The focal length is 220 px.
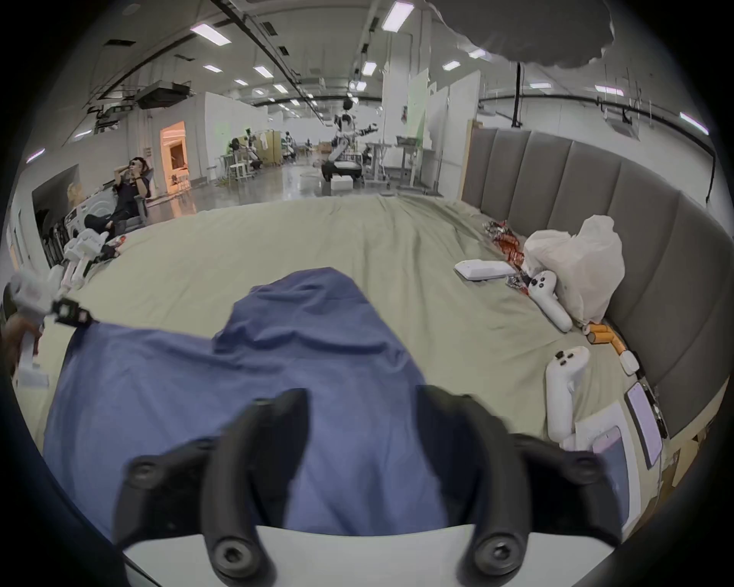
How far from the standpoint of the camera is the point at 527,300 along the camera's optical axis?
32.6 cm

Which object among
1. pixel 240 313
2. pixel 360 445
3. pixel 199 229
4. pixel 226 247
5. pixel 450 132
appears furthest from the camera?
pixel 450 132

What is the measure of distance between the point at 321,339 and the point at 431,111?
13.359 ft

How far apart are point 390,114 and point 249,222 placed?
5363 millimetres

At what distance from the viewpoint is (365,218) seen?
0.580m

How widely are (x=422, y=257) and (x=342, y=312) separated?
0.219 metres

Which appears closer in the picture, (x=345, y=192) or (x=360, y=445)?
(x=360, y=445)

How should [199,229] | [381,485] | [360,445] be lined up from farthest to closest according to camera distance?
[199,229] > [360,445] > [381,485]

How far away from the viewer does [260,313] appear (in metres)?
0.251

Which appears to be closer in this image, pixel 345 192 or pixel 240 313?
pixel 240 313

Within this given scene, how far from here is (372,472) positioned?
0.139 metres

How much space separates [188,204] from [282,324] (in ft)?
15.647

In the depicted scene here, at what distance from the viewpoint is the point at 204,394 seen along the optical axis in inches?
6.90

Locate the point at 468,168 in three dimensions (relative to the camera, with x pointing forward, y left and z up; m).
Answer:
(0.735, -0.417, 0.517)

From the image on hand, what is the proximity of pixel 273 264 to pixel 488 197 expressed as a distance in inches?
28.95

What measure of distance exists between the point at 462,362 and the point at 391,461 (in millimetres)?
139

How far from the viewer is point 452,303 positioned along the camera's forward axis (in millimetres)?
311

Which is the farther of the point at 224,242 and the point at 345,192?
the point at 345,192

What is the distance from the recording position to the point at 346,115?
9.096 ft

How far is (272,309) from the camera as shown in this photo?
0.263 metres

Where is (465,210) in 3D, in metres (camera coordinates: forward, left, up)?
(0.686, -0.348, 0.298)

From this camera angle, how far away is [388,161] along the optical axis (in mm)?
4350

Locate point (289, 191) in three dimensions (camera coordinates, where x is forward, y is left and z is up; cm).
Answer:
(309.0, 124.6, 164.6)
